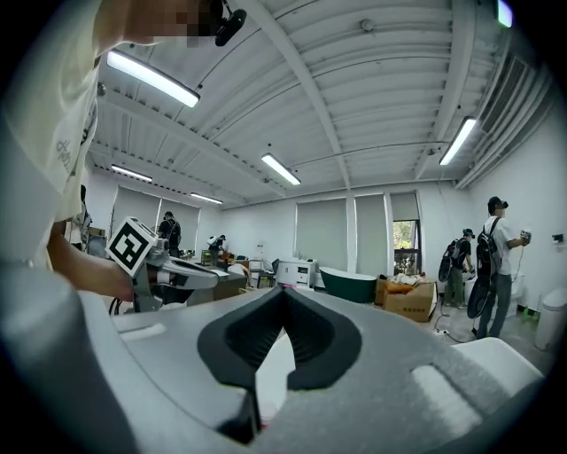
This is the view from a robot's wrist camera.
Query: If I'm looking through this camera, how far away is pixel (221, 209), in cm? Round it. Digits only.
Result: 555
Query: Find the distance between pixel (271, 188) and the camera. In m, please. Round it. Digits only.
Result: 3.37
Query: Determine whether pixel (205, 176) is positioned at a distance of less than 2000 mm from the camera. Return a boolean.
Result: False
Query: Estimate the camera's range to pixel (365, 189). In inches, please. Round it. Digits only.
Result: 119
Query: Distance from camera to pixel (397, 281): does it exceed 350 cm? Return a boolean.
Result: False
